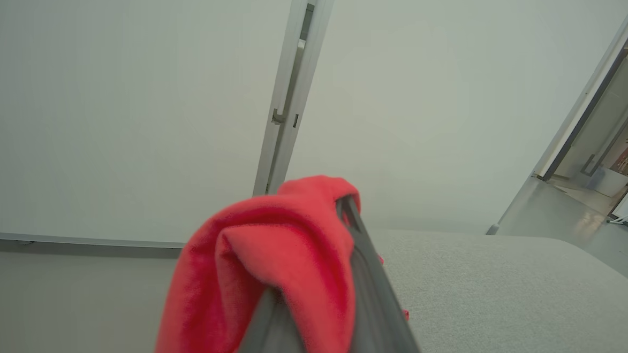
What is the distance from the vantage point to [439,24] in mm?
621

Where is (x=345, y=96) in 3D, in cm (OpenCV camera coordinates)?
(7.9, -20.5, 66.0)

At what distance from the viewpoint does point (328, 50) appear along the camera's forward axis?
598 millimetres

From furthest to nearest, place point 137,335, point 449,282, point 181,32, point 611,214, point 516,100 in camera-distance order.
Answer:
point 611,214, point 516,100, point 137,335, point 181,32, point 449,282

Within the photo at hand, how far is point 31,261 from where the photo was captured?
0.639m

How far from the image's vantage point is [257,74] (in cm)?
58.9

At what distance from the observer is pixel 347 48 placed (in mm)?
605

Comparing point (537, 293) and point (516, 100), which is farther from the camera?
point (516, 100)

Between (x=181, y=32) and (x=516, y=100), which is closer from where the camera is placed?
(x=181, y=32)

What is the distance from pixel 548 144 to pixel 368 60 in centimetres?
79.4

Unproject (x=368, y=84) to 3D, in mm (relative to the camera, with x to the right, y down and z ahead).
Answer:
(138, -233, 658)

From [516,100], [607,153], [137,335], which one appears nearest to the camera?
[137,335]

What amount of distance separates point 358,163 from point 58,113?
2.307 ft

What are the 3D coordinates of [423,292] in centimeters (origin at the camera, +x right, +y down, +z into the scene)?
(16.9, 17.9, 40.4)

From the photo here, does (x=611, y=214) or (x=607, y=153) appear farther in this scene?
(x=607, y=153)

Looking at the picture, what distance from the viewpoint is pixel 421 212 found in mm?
924

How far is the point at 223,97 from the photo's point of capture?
594 millimetres

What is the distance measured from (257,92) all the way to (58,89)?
39.1cm

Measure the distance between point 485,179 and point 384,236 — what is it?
622mm

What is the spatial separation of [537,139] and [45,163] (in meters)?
1.427

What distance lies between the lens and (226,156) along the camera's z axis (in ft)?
2.159

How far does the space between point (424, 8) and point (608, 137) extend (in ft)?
13.234

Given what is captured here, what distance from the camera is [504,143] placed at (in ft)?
2.833
